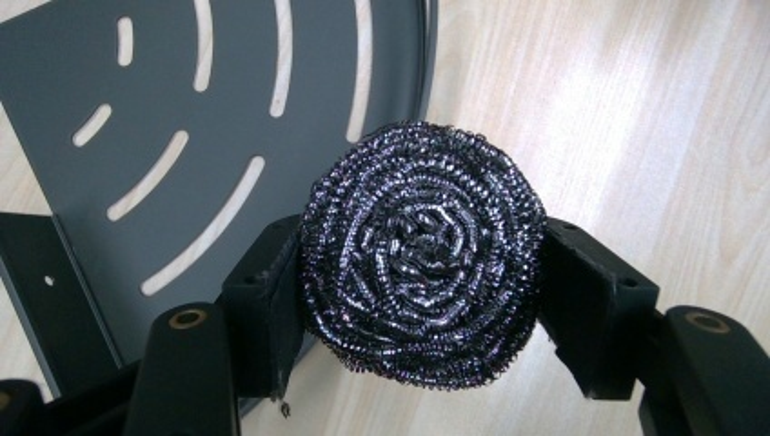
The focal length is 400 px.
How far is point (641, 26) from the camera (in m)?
0.204
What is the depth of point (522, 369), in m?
0.192
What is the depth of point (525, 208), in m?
0.087
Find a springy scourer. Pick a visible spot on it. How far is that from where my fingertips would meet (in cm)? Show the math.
Where the fingertips would meet: pixel (418, 244), depth ≈ 11.4 cm
Springy scourer: pixel (424, 220), depth ≈ 8.4 cm
Forward = object depth - fingertip depth = 8.4 - 11.4 = -3.0 cm
Right of the fingertips ≈ -0.1 cm
Down from the fingertips ≈ -0.7 cm
Distance = √(forward² + right² + down²) = √((-3.0)² + (-0.1)² + (-0.7)²) = 3.1 cm
